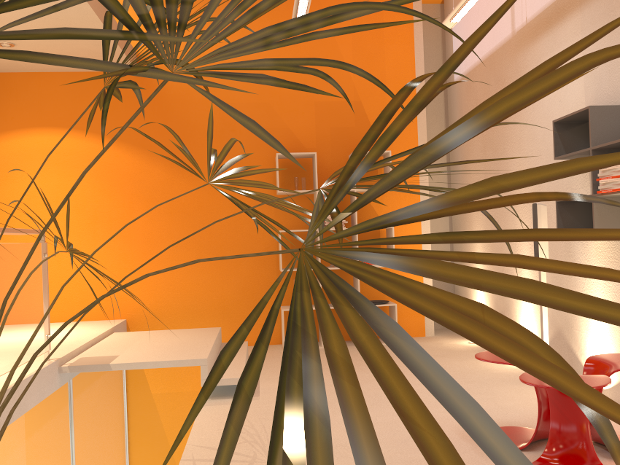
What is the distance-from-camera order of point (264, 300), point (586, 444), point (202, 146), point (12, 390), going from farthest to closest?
point (202, 146) > point (586, 444) > point (12, 390) > point (264, 300)

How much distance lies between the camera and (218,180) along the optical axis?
8.17 ft

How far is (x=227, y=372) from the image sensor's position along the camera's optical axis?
15.9 feet

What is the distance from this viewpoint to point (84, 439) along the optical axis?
526 centimetres

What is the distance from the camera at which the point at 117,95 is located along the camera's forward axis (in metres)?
2.18

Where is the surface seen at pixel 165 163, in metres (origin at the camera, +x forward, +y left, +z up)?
(6.87, 1.52, 0.73)

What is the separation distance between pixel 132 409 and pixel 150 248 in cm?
170

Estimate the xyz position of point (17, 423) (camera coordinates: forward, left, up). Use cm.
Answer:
(385, 172, -113)

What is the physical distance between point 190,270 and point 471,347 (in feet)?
9.83

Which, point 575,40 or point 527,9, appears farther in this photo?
point 527,9

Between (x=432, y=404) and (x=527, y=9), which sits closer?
(x=432, y=404)

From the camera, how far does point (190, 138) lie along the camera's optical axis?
22.6 ft

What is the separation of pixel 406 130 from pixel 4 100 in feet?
13.8

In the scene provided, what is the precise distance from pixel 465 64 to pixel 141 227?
12.5ft

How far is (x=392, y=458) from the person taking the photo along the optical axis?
3232 mm

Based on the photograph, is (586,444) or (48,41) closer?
(586,444)

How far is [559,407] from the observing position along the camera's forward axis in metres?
3.08

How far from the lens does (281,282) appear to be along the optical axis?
22.8ft

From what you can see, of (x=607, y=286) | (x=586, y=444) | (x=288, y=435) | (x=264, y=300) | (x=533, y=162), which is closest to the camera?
(x=288, y=435)

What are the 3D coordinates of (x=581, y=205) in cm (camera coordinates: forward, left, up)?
(425, -181, 18)

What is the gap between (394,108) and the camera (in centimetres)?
107

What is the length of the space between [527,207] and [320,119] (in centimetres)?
259

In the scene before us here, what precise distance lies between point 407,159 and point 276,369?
490 centimetres
